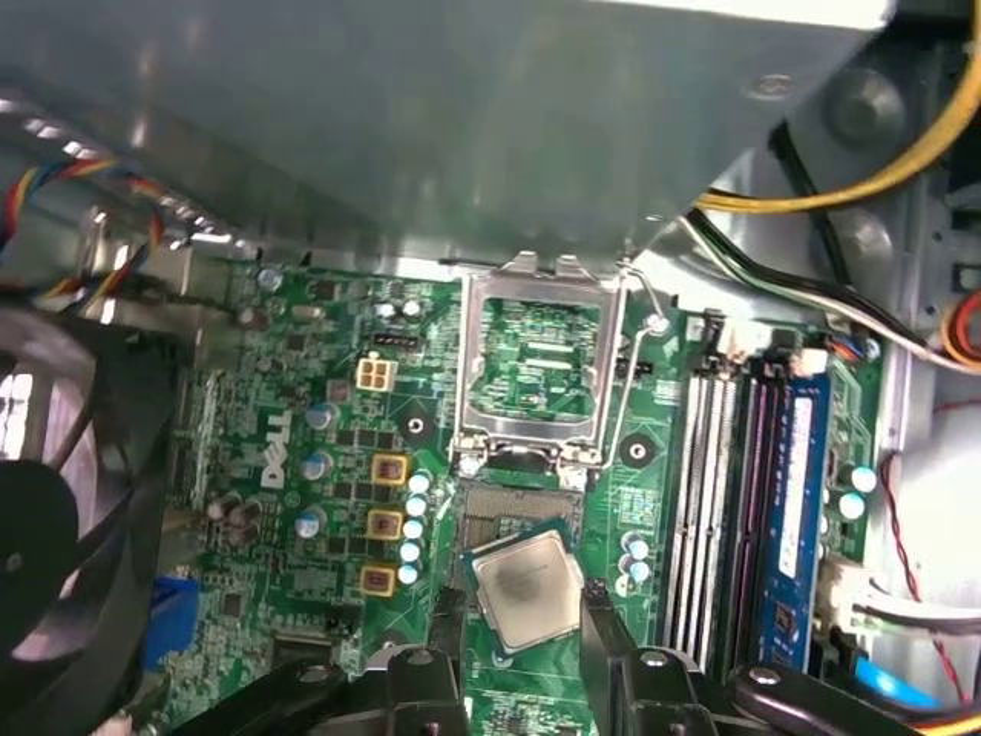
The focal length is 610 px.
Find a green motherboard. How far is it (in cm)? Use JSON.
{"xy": [293, 384], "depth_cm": 20.7}
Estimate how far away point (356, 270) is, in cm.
21.5
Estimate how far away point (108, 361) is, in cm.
13.5
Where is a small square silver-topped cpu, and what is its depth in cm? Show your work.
Position in the image: (526, 581)
Endpoints: (510, 539), (548, 640)
Span in pixels = √((548 − 510)² + (640 − 539)²) = 108 px
Physical span ≈ 3.5 cm
Depth = focal length × physical span ÷ span in pixels = 610 × 3.5 ÷ 108 = 19.8 cm
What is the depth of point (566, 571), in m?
0.20
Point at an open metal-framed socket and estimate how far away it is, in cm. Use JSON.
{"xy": [511, 505], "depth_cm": 20.3}
